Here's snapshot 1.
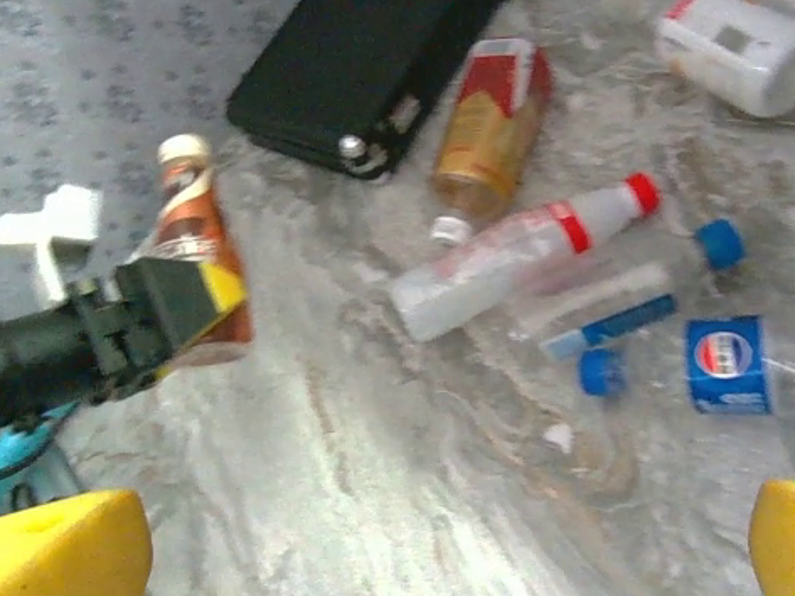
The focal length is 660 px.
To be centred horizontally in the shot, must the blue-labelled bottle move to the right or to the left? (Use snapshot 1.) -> left
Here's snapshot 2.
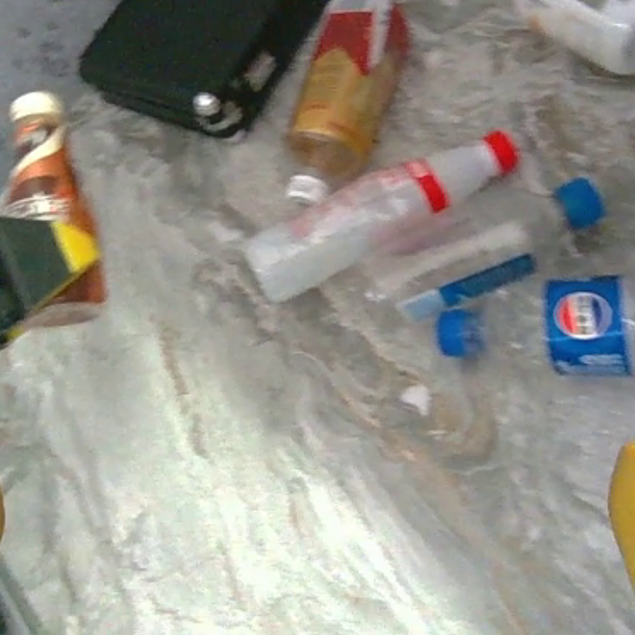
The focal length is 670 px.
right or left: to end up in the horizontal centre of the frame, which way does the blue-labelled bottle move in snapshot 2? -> left
